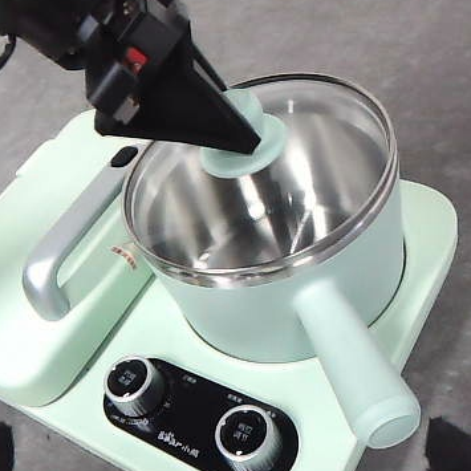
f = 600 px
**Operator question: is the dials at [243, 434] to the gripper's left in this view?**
No

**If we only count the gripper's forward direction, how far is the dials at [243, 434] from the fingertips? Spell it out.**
Seven inches

